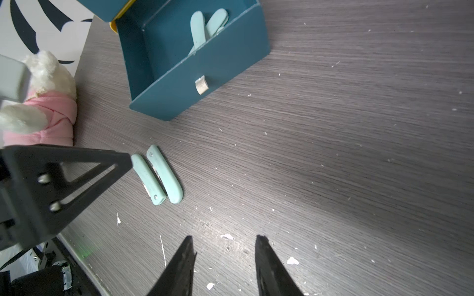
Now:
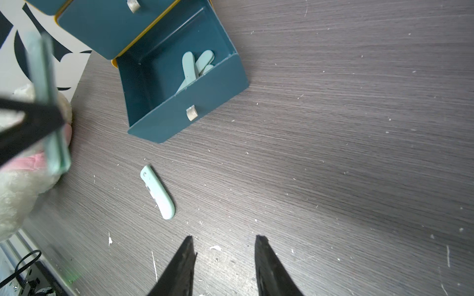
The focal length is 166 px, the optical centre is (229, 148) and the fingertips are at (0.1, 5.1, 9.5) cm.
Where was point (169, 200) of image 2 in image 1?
[177, 184]
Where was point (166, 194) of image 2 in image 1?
[174, 177]
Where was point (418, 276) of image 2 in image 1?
out of view
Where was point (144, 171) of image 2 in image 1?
[150, 151]
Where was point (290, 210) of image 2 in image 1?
[315, 201]
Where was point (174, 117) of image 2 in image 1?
[181, 90]
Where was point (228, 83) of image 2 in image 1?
[244, 46]
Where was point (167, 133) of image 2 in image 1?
[173, 109]
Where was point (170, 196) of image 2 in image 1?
[178, 179]
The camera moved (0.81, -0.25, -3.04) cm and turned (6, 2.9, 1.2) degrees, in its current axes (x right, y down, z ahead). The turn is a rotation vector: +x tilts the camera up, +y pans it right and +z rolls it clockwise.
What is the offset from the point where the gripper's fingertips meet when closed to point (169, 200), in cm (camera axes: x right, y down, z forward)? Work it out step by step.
Match in image 1: (177, 184)
Lens distortion: small
With the camera's turn undone = (177, 184) rotated by (-6, -2.9, -1.2) degrees = (167, 205)
Parallax in y = 205 - 200 = 5 px, too small to triangulate
Estimated depth ≈ 26.0 cm
Right of the camera ≈ -9.4 cm
Down from the camera ≈ 7.6 cm
Offset = (right, down, depth) - fingertips = (-9.4, 7.6, 26.0) - (0.1, 5.1, 9.5) = (-9.5, 2.5, 16.5) cm
Between the fingers? no
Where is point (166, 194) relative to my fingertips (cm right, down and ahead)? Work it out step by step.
Match in image 1: (174, 177)
Lens distortion: small
With the camera's turn undone = (174, 177) rotated by (-6, -2.9, -1.2) degrees = (164, 197)
Parallax in y = 197 - 194 = 3 px, too small to triangulate
Estimated depth ≈ 26.6 cm
Right of the camera ≈ -10.0 cm
Down from the camera ≈ 6.8 cm
Offset = (right, down, depth) - fingertips = (-10.0, 6.8, 26.6) - (0.1, 5.1, 9.5) = (-10.1, 1.7, 17.1) cm
Between the fingers? no
